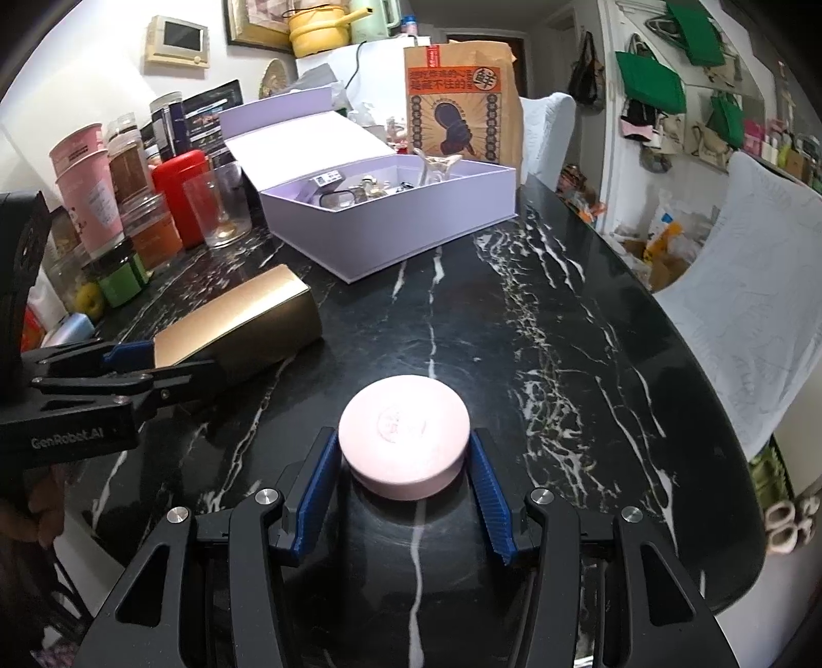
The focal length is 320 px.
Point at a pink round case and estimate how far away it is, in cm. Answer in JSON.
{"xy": [405, 442], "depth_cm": 10.7}
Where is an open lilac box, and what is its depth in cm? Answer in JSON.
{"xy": [391, 216], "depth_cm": 23.0}
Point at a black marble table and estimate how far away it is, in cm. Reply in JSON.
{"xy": [565, 319], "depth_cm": 18.4}
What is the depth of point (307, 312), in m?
0.172
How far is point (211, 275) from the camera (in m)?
0.299
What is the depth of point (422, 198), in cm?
23.9
